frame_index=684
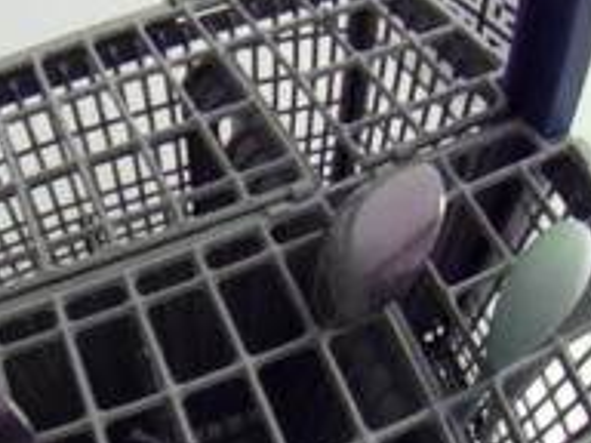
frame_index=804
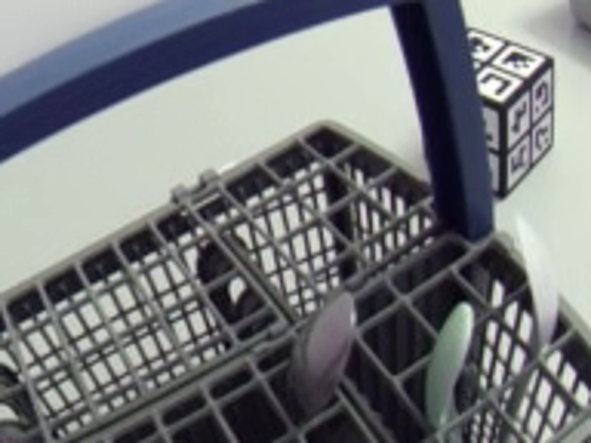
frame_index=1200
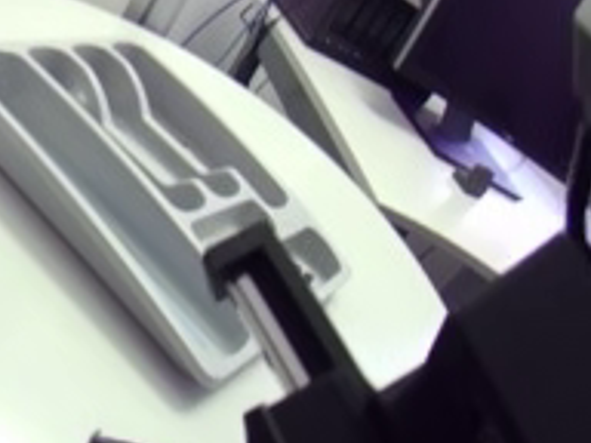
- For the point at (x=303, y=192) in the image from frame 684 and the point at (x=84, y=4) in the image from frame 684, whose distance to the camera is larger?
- The point at (x=84, y=4) in the image from frame 684.
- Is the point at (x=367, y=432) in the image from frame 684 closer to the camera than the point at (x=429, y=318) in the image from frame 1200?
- Yes.
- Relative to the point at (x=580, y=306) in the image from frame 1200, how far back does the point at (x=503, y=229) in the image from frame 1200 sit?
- 123.6 centimetres.
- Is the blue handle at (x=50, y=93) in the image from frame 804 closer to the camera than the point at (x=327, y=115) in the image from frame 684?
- Yes.
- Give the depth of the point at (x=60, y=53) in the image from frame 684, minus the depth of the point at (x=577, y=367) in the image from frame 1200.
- 6.6 centimetres.
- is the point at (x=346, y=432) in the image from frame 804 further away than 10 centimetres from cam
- Yes.
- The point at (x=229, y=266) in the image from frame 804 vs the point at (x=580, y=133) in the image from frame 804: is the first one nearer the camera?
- Yes.
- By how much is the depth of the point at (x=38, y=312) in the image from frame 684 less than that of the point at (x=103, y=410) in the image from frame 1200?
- 31.3 centimetres.
